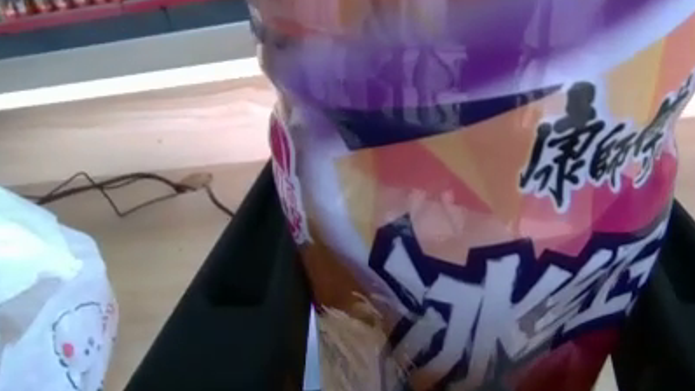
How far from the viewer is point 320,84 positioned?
6.7 centimetres

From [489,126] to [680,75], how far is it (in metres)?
0.025

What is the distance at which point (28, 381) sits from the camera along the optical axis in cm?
42.0

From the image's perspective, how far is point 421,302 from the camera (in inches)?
3.03

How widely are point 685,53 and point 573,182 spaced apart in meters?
0.020

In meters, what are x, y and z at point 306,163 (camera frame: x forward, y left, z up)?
(0.076, 0.005, 0.004)

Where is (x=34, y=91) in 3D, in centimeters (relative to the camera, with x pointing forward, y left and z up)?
(64.6, 33.6, 11.4)

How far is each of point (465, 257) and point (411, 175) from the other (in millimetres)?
13

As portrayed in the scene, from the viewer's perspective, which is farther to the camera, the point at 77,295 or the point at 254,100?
the point at 254,100

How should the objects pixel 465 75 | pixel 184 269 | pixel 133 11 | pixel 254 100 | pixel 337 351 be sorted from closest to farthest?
1. pixel 465 75
2. pixel 337 351
3. pixel 184 269
4. pixel 254 100
5. pixel 133 11

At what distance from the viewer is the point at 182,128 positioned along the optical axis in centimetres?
75.0

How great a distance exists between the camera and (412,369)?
8.4 cm

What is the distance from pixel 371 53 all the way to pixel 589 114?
2.6cm

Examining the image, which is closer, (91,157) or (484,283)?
(484,283)

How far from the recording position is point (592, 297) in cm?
7.6

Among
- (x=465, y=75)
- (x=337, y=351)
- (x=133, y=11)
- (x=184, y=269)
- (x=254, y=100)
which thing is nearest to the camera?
(x=465, y=75)

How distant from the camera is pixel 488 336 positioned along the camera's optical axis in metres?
0.078

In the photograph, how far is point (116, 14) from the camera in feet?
7.020

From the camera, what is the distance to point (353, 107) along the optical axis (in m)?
0.066

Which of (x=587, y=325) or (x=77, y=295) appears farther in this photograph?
(x=77, y=295)

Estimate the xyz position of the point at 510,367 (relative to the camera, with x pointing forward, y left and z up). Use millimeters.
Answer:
(81, -23, -24)

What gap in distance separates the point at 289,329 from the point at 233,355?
12 mm

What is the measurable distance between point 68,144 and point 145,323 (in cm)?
37.9
